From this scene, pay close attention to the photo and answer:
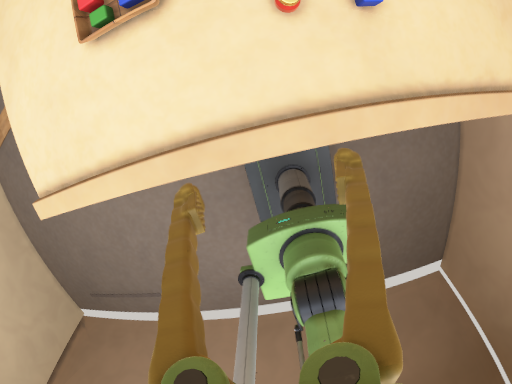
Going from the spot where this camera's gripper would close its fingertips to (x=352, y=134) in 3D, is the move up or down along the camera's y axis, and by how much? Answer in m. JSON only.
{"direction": "up", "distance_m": 0.115}

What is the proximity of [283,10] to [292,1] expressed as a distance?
46 mm

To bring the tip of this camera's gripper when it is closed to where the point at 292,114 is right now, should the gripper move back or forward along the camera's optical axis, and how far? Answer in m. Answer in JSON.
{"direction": "forward", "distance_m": 0.339}

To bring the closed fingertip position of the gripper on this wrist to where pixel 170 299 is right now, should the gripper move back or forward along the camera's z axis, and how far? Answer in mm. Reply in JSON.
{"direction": "back", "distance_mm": 95}

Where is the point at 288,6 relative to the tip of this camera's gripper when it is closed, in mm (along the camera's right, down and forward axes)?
(56, -356, 206)

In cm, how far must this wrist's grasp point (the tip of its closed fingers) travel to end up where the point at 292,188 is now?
91.1

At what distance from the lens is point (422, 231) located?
1.76 m

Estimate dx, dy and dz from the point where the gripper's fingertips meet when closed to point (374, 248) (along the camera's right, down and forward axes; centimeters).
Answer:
(3.3, 2.7, -9.8)

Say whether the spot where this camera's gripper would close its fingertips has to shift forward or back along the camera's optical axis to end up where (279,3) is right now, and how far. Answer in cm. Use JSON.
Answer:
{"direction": "forward", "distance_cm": 20.6}

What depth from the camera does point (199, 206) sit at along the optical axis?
0.527ft

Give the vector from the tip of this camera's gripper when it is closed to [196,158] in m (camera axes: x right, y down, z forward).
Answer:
(-0.138, -0.065, 0.348)

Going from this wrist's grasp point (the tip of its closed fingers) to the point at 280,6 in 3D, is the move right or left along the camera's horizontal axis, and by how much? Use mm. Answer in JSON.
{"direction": "right", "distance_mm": 41}

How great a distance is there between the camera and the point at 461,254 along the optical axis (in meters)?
1.56

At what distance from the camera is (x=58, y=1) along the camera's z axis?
362 mm

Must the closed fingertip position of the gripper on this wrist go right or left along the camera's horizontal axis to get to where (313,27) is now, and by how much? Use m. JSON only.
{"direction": "right", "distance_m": 0.114}

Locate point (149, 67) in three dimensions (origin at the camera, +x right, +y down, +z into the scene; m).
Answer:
(-0.242, -0.283, 0.469)

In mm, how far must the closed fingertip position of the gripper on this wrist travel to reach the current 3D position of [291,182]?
977

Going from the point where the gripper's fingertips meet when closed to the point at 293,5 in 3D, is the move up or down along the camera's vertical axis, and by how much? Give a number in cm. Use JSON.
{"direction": "up", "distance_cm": 35.8}

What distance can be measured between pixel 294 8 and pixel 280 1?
0.04m

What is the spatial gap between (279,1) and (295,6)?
35 millimetres
